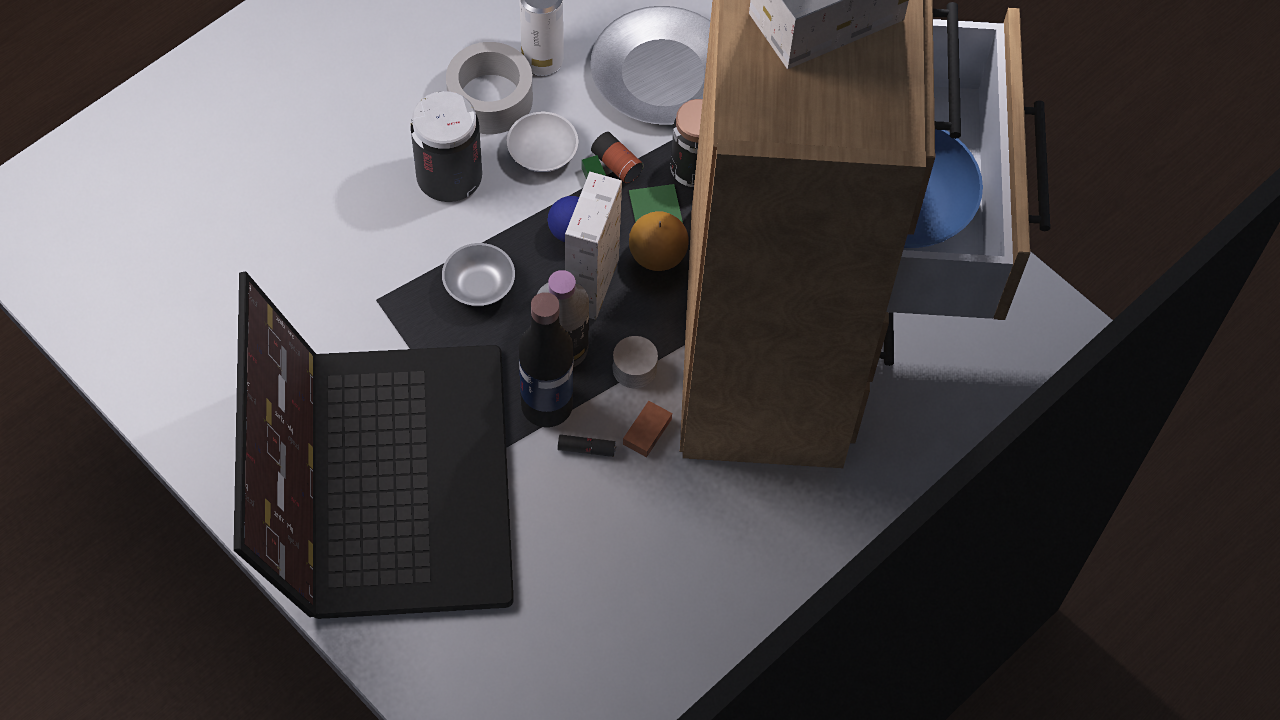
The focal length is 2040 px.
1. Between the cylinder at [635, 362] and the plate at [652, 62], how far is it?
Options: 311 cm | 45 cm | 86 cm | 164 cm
45 cm
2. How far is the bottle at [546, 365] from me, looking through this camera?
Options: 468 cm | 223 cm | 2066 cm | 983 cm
223 cm
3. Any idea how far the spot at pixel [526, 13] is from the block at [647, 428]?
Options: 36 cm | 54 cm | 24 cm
54 cm
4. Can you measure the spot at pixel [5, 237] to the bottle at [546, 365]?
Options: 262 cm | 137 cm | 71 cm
71 cm
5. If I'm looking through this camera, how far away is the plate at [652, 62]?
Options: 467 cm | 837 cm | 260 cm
260 cm
